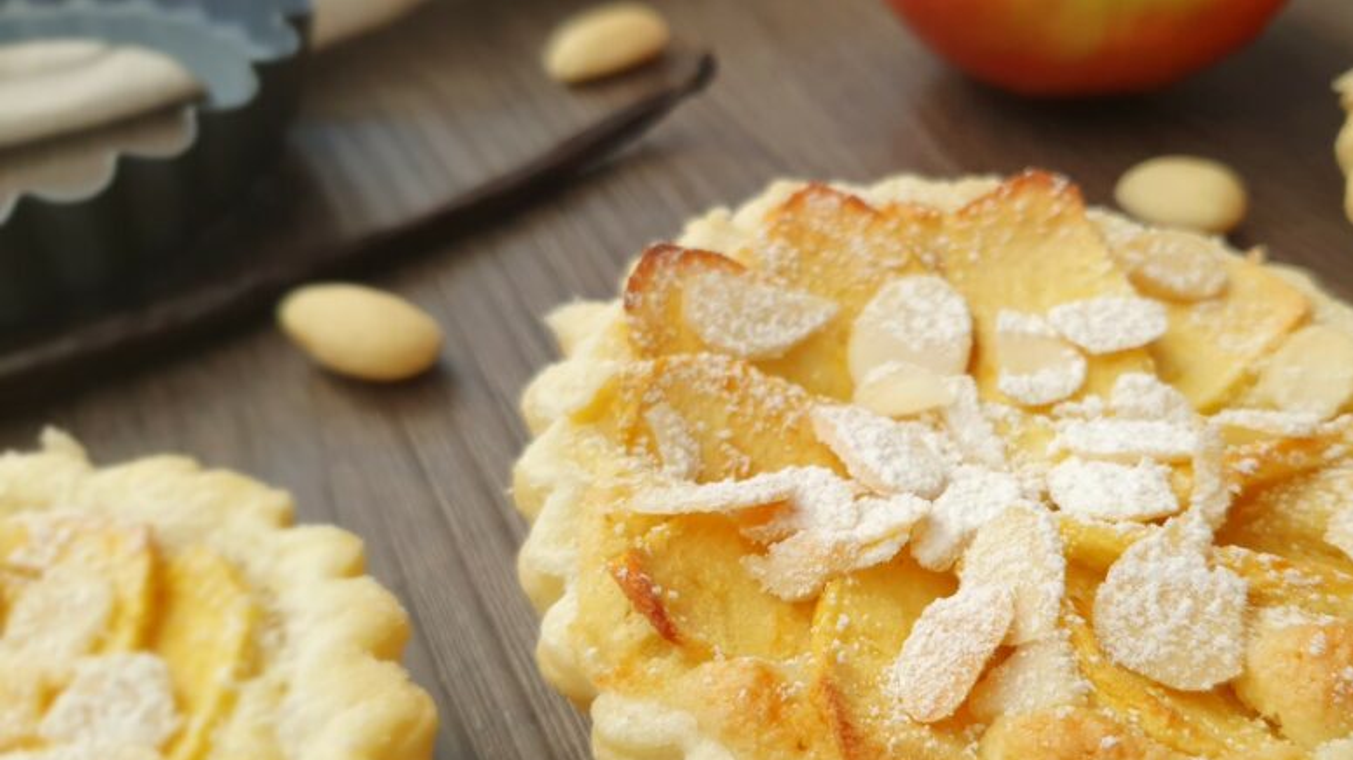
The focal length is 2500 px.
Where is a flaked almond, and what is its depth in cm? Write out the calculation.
Location: (1174, 610)
Endpoints: (1139, 541), (1209, 687)
Apparent size = sqrt((1209 - 1139)**2 + (687 - 541)**2) = 162 px
True size ~ 1.6 cm
Depth = focal length * true size / apparent size = 2500 * 1.6 / 162 = 24.7 cm
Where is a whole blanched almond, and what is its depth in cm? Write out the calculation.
Location: (361, 330)
Endpoints: (279, 309), (440, 352)
Apparent size = sqrt((440 - 279)**2 + (352 - 309)**2) = 167 px
True size ~ 2.1 cm
Depth = focal length * true size / apparent size = 2500 * 2.1 / 167 = 31.4 cm
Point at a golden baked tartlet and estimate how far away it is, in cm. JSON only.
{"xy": [1017, 560], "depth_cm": 24.8}
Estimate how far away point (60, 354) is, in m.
0.311
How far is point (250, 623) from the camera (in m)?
0.251
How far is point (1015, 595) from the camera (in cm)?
24.5
